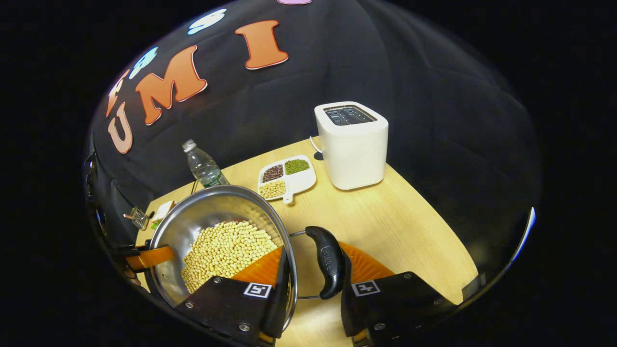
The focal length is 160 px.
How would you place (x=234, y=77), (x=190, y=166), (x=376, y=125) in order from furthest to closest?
(x=234, y=77) → (x=190, y=166) → (x=376, y=125)

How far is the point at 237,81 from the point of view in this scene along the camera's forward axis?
1.368 ft

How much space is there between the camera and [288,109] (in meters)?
0.557

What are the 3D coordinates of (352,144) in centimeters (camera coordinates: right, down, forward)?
(7.6, -6.5, 25.3)

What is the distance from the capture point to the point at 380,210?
27.9cm

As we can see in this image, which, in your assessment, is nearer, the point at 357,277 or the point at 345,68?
the point at 357,277

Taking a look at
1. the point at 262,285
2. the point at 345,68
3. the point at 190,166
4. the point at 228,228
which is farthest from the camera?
the point at 345,68

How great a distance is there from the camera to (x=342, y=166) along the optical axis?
29.0cm

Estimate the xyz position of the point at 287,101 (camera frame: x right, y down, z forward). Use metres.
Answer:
(-0.083, -0.337, 0.535)

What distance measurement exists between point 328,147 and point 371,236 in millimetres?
205

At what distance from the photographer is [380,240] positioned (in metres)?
0.229

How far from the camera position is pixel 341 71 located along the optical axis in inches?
19.09

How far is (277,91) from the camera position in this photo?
0.496 metres

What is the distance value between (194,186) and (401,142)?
98.6cm

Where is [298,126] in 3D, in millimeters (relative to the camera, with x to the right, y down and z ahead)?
(-44, -243, 621)

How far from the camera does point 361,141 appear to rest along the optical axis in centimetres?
24.9

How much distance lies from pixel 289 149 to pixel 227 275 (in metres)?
0.501

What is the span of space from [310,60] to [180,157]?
722 millimetres

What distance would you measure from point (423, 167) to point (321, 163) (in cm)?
53.2

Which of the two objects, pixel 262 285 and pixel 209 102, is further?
pixel 209 102

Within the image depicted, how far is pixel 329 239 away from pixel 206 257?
0.666 feet

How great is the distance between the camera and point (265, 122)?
1.860 ft

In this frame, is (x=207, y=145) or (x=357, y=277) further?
(x=207, y=145)
